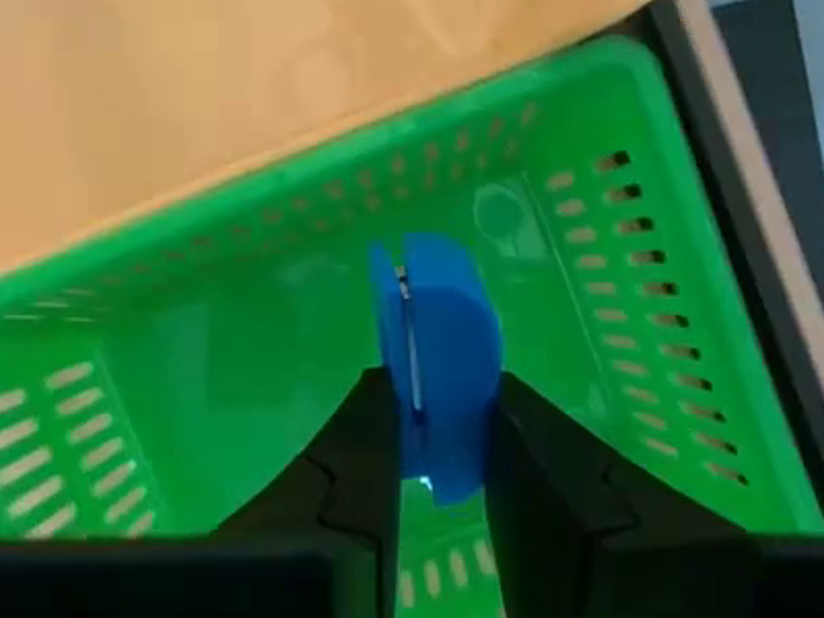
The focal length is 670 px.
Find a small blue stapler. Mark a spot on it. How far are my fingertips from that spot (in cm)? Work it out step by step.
Where the fingertips would meet: pixel (444, 402), depth ≈ 10.9 cm
Small blue stapler: pixel (425, 365), depth ≈ 9.0 cm
Ahead = object depth - fingertip depth = 9.0 - 10.9 = -1.9 cm
Right of the fingertips ≈ -0.4 cm
Down from the fingertips ≈ -0.8 cm
Distance = √(ahead² + right² + down²) = √((-1.9)² + (-0.4)² + (-0.8)²) = 2.1 cm
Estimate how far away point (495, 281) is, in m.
0.169
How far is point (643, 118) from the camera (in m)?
0.115
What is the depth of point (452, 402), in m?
0.091
